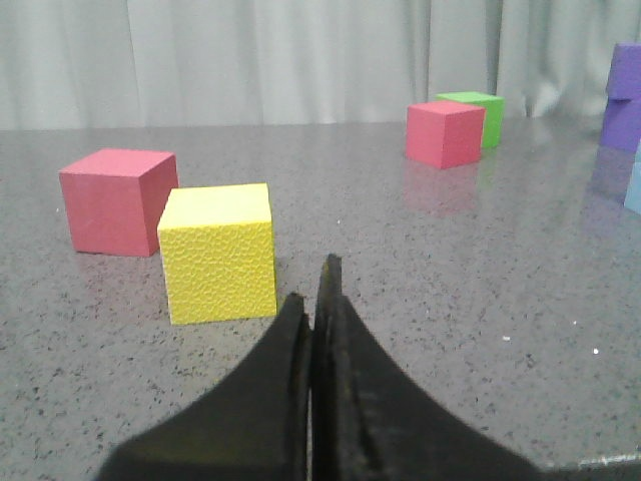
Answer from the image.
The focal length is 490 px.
Q1. the depth at the pink-red cube located at column 114, row 201?
A1. About 13.6 in

Q2. Which one is deeper in the image, the grey speckled desk located at column 482, row 290 or the green cube located at column 492, row 122?
A2. The green cube

Q3. Estimate the camera's range to the yellow cube located at column 217, row 252.
A3. About 10.4 in

Q4. In terms of distance from the camera, does the spot at column 101, row 410 exceed the spot at column 388, row 125?
A4. No

Q5. Going by depth from the camera, is the spot at column 467, row 168 the nearer one relative to the spot at column 508, row 89?
A5. Yes

